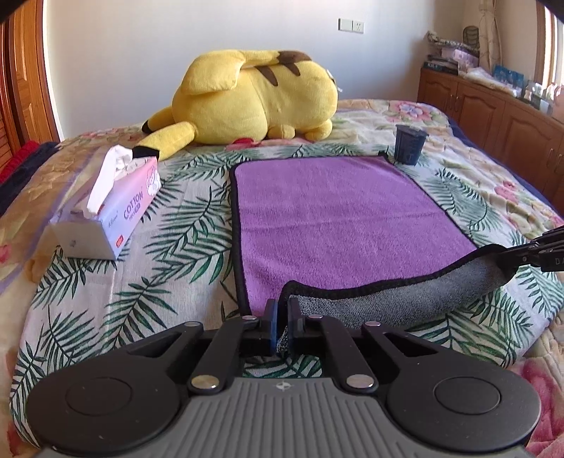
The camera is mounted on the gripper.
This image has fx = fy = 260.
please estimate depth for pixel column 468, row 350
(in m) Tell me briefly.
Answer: Roughly 0.165 m.
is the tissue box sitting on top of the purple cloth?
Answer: no
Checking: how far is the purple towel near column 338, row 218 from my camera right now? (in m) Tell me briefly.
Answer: About 0.296 m.
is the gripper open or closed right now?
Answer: closed
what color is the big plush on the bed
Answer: yellow
